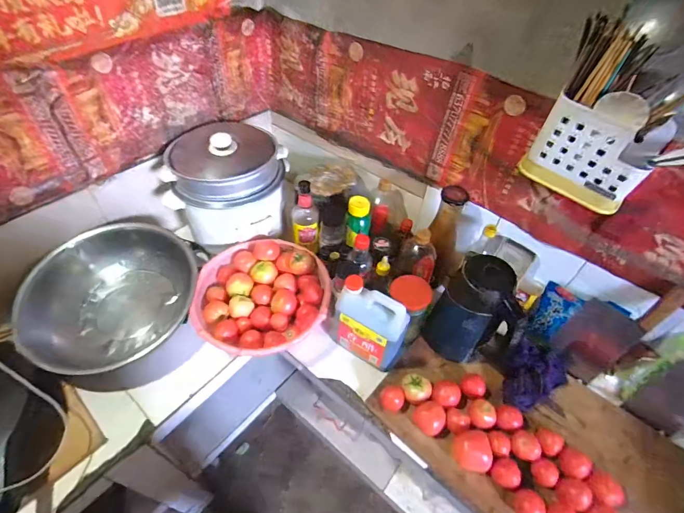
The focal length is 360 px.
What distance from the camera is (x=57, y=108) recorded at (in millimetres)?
747

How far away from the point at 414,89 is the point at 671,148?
485 mm

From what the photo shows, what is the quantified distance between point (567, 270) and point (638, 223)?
0.179 m

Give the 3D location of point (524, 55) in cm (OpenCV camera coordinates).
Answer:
(31.9, -35.1, 62.9)

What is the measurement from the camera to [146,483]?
1112 mm

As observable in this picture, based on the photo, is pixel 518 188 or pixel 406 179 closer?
pixel 518 188

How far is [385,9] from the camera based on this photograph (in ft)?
2.499

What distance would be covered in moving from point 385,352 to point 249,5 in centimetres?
93.2

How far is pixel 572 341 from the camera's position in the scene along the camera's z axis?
33.76 inches

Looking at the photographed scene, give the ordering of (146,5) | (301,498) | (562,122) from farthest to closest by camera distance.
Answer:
(301,498) → (146,5) → (562,122)

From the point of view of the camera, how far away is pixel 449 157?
2.787 feet

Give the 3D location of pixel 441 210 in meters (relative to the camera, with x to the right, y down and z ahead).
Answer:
(0.239, -0.111, 0.870)

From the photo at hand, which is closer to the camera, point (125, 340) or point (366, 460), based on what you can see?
point (125, 340)

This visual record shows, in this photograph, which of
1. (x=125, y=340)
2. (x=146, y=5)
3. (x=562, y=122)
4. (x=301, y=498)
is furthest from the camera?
(x=301, y=498)

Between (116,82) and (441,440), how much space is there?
3.437 feet

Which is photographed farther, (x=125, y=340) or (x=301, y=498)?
(x=301, y=498)

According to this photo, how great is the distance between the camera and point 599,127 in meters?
0.568

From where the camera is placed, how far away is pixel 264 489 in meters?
1.294

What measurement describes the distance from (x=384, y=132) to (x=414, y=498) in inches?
39.29

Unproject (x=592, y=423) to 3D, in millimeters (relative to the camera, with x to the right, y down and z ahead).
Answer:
(580, 387, 832)

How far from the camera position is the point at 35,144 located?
75.1 cm

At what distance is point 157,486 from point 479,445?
101.0 centimetres

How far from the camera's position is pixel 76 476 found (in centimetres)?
68.6
